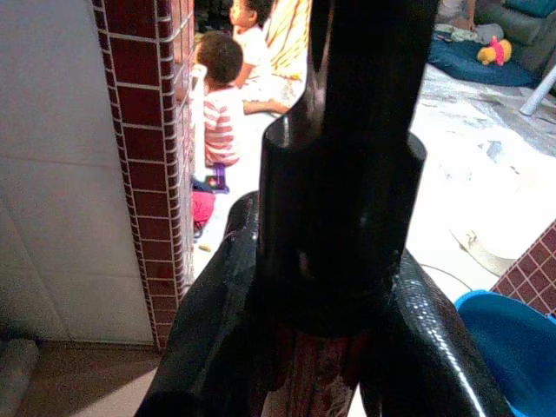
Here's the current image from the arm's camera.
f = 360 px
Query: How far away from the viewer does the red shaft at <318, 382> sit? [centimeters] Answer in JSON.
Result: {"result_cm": 6.8}
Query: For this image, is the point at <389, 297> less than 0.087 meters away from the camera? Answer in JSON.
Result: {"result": true}
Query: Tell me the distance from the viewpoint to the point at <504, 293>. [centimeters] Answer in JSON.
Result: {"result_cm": 99.1}
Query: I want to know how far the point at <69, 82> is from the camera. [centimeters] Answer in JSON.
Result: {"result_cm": 38.6}
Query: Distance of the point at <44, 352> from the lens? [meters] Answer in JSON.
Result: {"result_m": 0.773}
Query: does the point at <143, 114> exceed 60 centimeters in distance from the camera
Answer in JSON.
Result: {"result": false}
